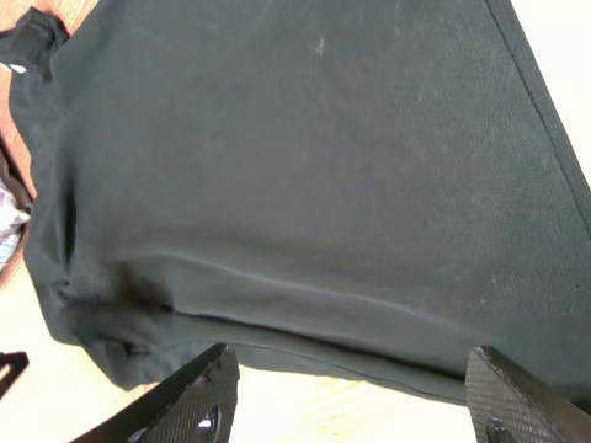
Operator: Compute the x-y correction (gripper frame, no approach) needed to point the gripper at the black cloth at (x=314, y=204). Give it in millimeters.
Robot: 28 to the left, 39 down
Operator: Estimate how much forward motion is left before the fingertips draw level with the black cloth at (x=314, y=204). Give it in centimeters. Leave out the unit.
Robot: 19.7
